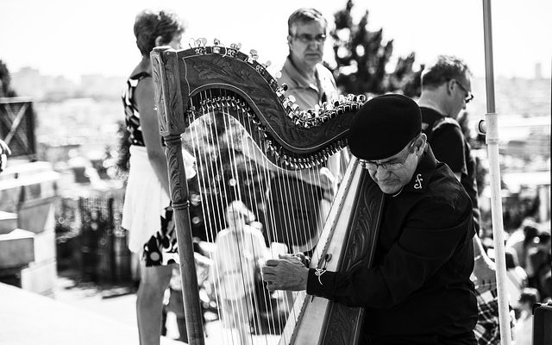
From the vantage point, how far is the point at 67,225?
502 inches

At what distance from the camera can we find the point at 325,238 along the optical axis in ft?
7.29

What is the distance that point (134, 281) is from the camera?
1152 cm

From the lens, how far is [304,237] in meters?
2.29

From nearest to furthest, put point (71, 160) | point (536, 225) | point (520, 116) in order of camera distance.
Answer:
point (536, 225)
point (71, 160)
point (520, 116)

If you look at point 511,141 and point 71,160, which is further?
point 511,141

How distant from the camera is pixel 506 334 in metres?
2.29

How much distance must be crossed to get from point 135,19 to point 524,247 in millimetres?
6848

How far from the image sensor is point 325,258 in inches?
83.5

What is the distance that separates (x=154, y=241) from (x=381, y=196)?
99 cm

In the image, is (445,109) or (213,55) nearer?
(213,55)

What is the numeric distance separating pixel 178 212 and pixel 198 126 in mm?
231

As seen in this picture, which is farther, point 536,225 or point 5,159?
point 536,225

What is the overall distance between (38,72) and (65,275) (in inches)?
609

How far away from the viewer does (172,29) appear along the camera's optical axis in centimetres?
260

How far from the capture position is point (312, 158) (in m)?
2.19

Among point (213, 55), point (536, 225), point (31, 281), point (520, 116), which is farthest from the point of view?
point (520, 116)

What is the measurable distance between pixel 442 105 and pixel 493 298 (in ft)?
2.95

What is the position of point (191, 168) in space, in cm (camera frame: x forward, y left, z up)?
(204, 26, 1)

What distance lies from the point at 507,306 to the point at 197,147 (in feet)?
4.17

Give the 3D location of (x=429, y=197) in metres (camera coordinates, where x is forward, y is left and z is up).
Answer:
(1.86, -0.43, -0.07)

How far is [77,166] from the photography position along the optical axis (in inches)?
685

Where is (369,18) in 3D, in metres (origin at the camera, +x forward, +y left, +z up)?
(10.19, -1.44, 2.36)
